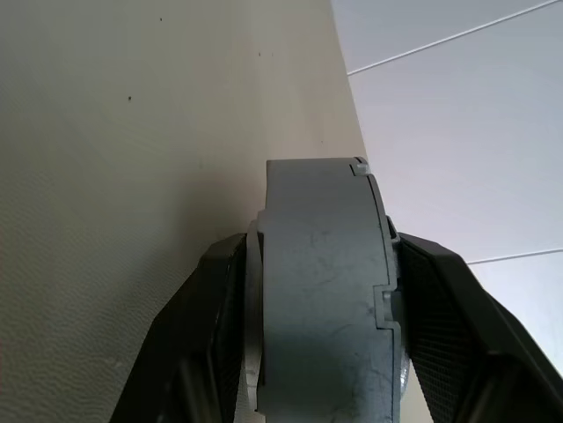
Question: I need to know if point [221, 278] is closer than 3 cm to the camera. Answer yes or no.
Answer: No

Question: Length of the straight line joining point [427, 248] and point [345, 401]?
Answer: 3.8 cm

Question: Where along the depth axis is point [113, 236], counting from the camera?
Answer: 8.6 cm

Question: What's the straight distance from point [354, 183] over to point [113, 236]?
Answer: 6.4 cm

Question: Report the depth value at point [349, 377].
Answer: 7.0 cm

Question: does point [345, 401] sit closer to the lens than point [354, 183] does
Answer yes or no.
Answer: Yes

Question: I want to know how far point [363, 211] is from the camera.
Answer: 8.6 cm

